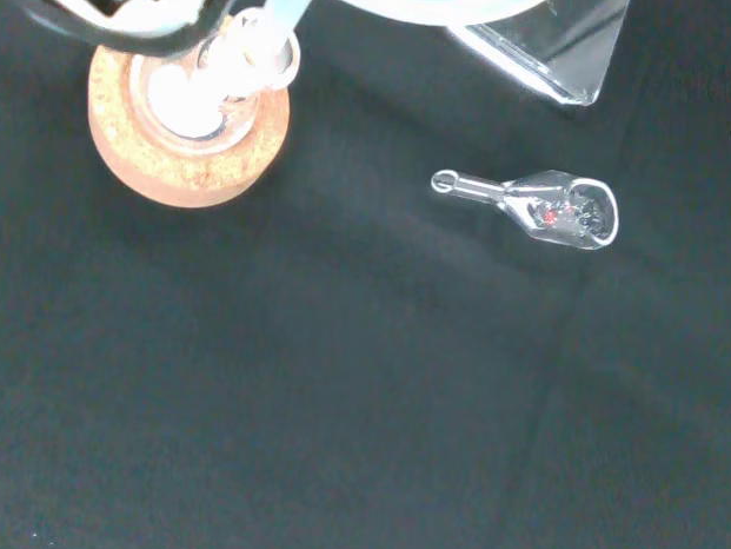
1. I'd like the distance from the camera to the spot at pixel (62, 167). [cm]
29.5 centimeters
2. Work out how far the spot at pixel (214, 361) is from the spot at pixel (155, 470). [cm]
4.9 centimeters
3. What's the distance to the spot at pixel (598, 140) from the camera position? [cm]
40.6 centimeters
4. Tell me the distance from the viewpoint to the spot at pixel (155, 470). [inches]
11.5 inches
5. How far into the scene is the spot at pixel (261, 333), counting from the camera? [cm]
31.7 centimeters
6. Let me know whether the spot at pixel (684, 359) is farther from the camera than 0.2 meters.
yes
